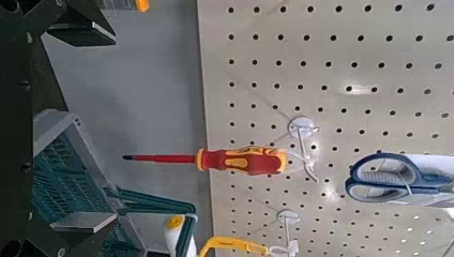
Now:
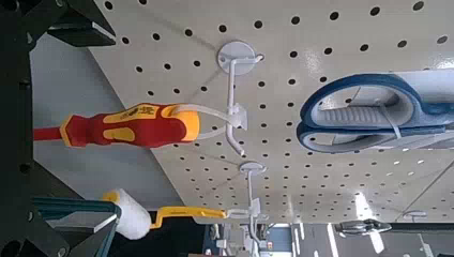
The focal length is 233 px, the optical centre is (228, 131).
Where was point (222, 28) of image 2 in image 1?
[297, 108]
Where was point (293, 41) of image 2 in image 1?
[340, 122]
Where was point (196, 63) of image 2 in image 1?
[273, 127]
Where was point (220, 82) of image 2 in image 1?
[285, 142]
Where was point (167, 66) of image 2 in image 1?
[252, 125]
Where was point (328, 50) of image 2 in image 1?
[361, 131]
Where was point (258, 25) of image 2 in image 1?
[320, 109]
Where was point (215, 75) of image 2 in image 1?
[284, 136]
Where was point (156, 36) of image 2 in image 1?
[253, 106]
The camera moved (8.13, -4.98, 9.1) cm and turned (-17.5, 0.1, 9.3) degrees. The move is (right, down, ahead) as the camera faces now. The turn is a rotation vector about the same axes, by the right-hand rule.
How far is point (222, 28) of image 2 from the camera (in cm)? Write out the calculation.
Match in image 1: (297, 108)
Lens distortion: small
Corrected for the turn = (297, 108) rotated by (17.5, -0.1, -9.3) degrees = (292, 19)
Disparity in x = 292 - 222 = 70 px
Pixels from centre = 292 - 228 = 64 px
Depth = (focal length * move right - pixels from centre * move ahead) / disparity = (233 * 8.13 - 64 * 9.1) / 70 = (1894.29 - 582.4) / 70 = 1311.89 / 70 = 18.7 cm
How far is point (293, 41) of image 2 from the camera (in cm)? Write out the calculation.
Match in image 1: (340, 122)
Lens distortion: small
Corrected for the turn = (340, 122) rotated by (17.5, -0.1, -9.3) degrees = (339, 28)
Disparity in x = 339 - 293 = 46 px
Pixels from centre = 339 - 228 = 111 px
Depth = (focal length * move right - pixels from centre * move ahead) / disparity = (233 * 8.13 - 111 * 9.1) / 46 = (1894.29 - 1010.1) / 46 = 884.19 / 46 = 19.2 cm
